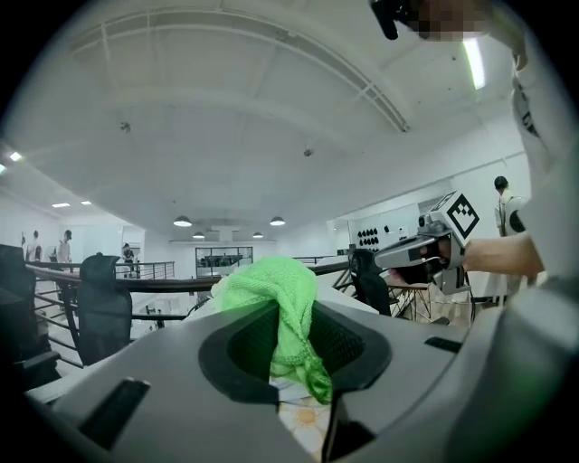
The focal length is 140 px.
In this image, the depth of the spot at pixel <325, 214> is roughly 415.7 cm.
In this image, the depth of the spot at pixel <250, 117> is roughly 210.6 cm.
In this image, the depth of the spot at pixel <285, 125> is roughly 237.2 cm.
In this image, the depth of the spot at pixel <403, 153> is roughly 213.5 cm.
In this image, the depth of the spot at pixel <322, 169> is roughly 386.7 cm.
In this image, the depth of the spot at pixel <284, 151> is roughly 309.4 cm.
